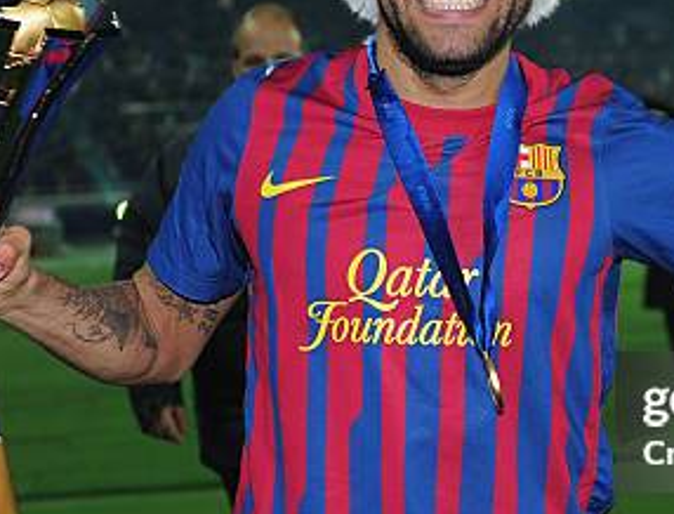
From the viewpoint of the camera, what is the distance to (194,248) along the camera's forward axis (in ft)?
9.67

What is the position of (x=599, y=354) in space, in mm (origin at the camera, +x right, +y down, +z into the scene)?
(381, 142, 2807)

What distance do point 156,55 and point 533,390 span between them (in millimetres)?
40027

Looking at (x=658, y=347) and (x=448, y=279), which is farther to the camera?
(x=658, y=347)

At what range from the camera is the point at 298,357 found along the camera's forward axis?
273cm

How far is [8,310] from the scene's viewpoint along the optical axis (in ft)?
9.23

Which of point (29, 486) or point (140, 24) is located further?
point (140, 24)

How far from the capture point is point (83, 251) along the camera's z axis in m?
32.1

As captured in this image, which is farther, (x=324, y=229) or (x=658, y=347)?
(x=658, y=347)

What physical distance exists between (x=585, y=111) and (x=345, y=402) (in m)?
0.58

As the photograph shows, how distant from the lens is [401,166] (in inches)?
108

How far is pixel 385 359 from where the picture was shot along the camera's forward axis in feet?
8.81

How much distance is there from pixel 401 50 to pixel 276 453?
61 centimetres

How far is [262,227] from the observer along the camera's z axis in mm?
2799

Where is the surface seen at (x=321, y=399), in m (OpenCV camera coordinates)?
(-0.02, 0.20, 2.70)

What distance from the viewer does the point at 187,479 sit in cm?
955

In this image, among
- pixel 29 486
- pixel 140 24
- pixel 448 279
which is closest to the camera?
pixel 448 279

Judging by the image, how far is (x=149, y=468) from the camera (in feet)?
32.8

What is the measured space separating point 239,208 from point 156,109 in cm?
3689

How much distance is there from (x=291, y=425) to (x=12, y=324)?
44cm

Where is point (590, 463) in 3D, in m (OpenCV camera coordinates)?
(0.37, 0.30, 2.82)

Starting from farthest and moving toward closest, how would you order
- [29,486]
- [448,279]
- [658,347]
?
[658,347], [29,486], [448,279]

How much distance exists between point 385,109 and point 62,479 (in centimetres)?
727
